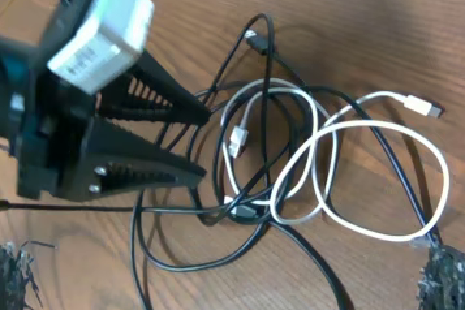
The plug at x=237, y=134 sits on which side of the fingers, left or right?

Right

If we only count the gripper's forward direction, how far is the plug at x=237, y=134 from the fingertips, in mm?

Approx. 265 millimetres

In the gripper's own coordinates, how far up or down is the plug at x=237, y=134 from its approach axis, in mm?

Down 83 millimetres

